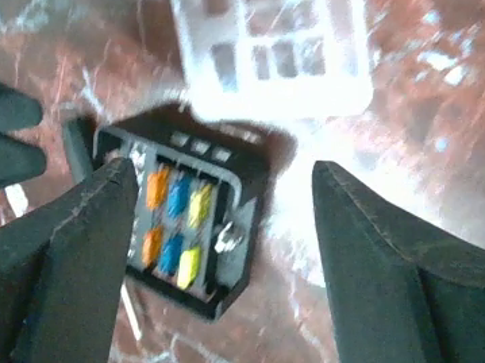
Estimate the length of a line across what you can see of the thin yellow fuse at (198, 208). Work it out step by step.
Actual span ≈ 2.0 cm
Edges: (197, 227), (201, 187)
Apparent span = √((201 - 197)² + (227 - 187)²) = 40 px
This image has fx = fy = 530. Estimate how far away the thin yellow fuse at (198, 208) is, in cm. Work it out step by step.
Depth = focal length · actual span / apparent span = 530 · 2.0 / 40 = 26.5 cm
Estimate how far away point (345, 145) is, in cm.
24.4
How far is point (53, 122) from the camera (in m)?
0.343
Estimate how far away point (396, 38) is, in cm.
22.2
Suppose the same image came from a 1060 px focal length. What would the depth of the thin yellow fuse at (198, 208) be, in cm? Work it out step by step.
Depth = focal length · actual span / apparent span = 1060 · 2.0 / 40 = 53.0 cm
